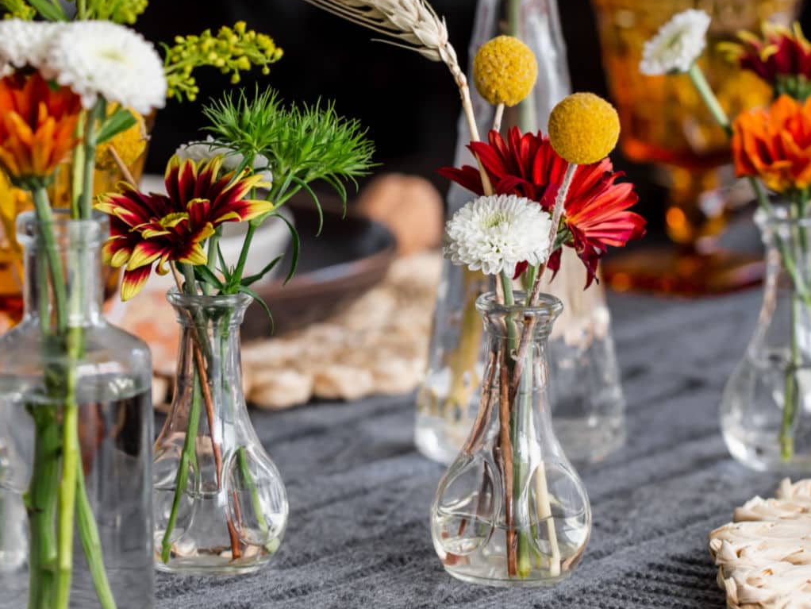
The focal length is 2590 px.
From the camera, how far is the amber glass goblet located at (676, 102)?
Roughly 120.7 cm.
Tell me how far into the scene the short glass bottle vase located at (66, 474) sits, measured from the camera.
Roughly 76.4 cm.
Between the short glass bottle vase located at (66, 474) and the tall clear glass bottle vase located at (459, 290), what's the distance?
Roughly 24.5 cm.
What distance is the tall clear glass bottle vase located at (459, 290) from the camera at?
Roughly 97.4 cm.
